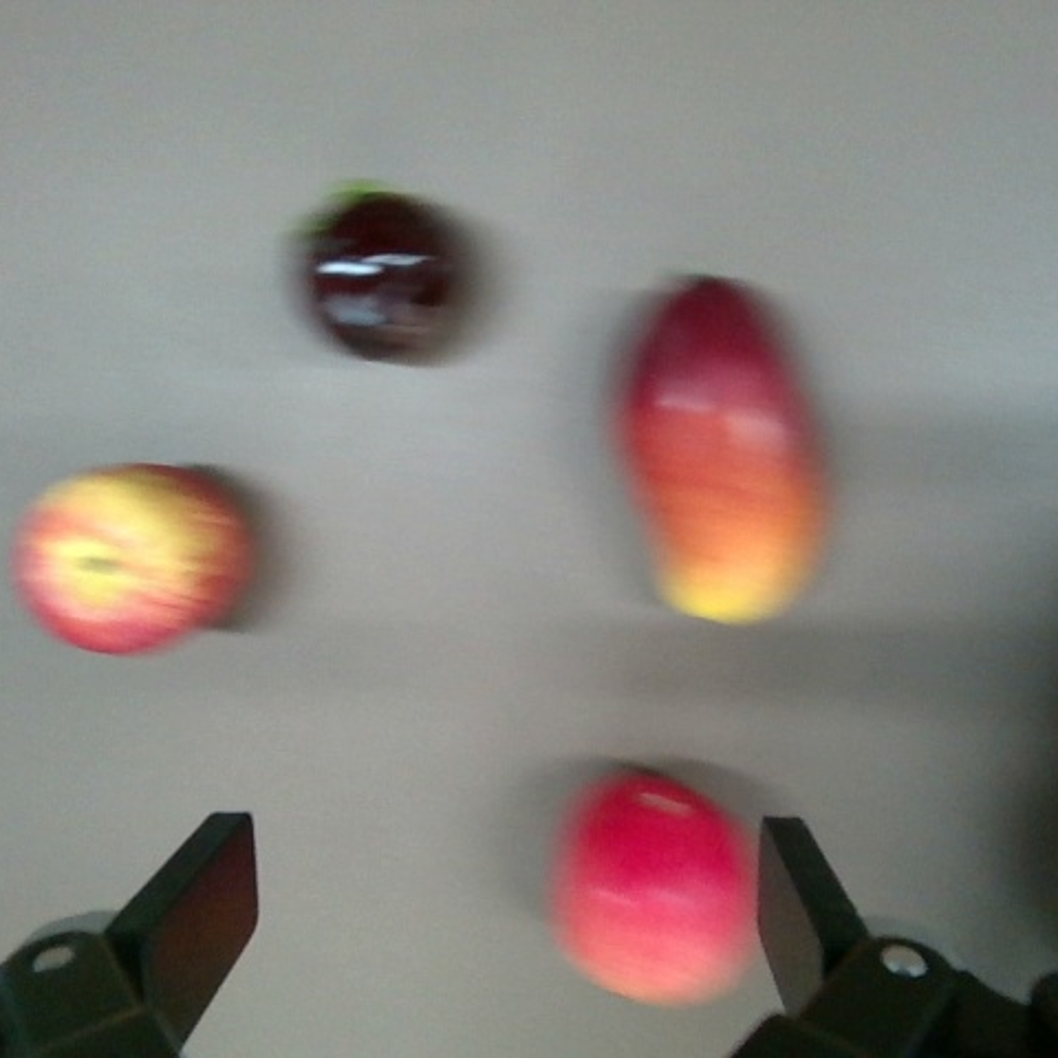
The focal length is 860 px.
What's the red fruit seen at (x=717, y=430)'s width?
(A) 197 millimetres (B) 112 millimetres (C) 64 millimetres
-> C
How long is the red fruit seen at (x=717, y=430) in reality?
(A) 66 millimetres (B) 36 millimetres (C) 120 millimetres
-> C
How far is the red fruit seen at (x=717, y=430) located from the apple seen at (x=135, y=552)?
(A) 209 millimetres (B) 136 millimetres
-> A
In this picture, how far from the camera is the apple seen at (x=135, y=552)?
(A) 1400 millimetres (B) 3005 millimetres (C) 652 millimetres (D) 304 millimetres
-> D
